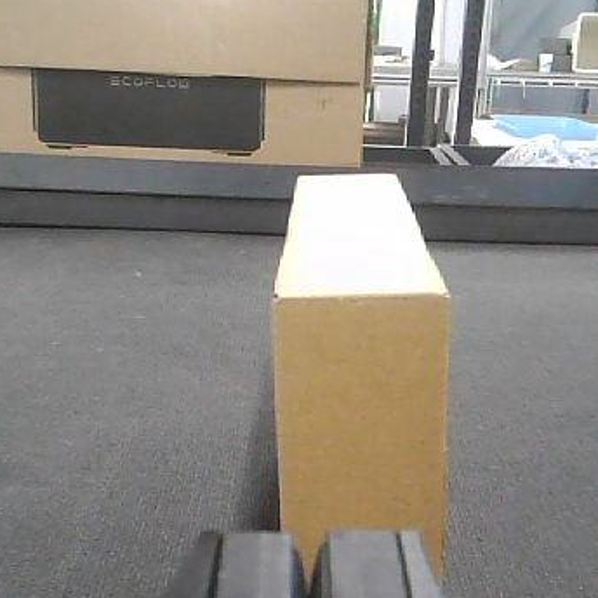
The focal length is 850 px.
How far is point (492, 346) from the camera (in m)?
0.65
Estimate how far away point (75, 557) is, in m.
0.39
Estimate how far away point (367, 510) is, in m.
0.27
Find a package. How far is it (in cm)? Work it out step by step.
Location: (360, 294)
Edge pixels: (275, 372), (447, 372)
Apparent span = 447 - 275 = 172 px
Real span ≈ 5.2 cm
Depth = focal length · real span / apparent span = 850 · 5.2 / 172 = 25.7 cm
